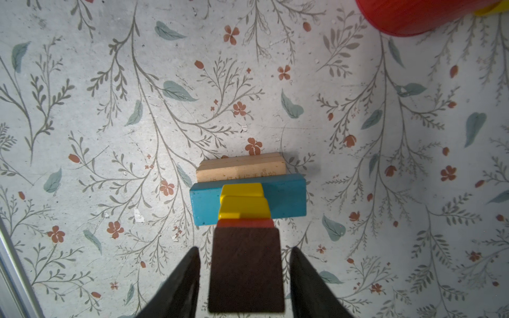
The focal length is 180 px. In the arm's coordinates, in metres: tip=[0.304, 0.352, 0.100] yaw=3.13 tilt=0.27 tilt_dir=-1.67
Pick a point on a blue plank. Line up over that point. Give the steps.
Blue plank: pixel (283, 188)
Going straight down, the gripper lands at: (243, 257)
Gap right in the picture ≈ 0.033 m
Gap up in the picture ≈ 0.018 m
Picture right, in the arm's axes = (cos(yaw), sin(yaw)) = (cos(3.13), sin(3.13)) = (-1.000, 0.012)
Picture up, in the arm's axes = (-sin(yaw), cos(yaw)) = (-0.012, -1.000)
Move = gap right * picture right + gap up * picture up = 0.033 * (-1.000, 0.012) + 0.018 * (-0.012, -1.000) = (-0.033, -0.018) m
Target = tip + move = (0.304, 0.352) + (-0.033, -0.018) = (0.271, 0.334) m
Length of the move = sqrt((-0.033)^2 + (-0.018)^2) = 0.038 m
Lined up already (within 0.02 m)? 0.038 >= 0.02, so no
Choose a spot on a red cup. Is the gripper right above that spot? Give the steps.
Red cup: pixel (402, 18)
Going straight down, the gripper lands at: (243, 257)
Gap right in the picture ≈ 0.121 m
Gap up in the picture ≈ 0.135 m
Picture right, in the arm's axes = (cos(yaw), sin(yaw)) = (cos(3.13), sin(3.13)) = (-1.000, 0.012)
Picture up, in the arm's axes = (-sin(yaw), cos(yaw)) = (-0.012, -1.000)
Move = gap right * picture right + gap up * picture up = 0.121 * (-1.000, 0.012) + 0.135 * (-0.012, -1.000) = (-0.123, -0.134) m
Target = tip + move = (0.304, 0.352) + (-0.123, -0.134) = (0.181, 0.218) m
Length of the move = sqrt((-0.123)^2 + (-0.134)^2) = 0.182 m
Lined up (within 0.02 m)? 0.182 >= 0.02, so no
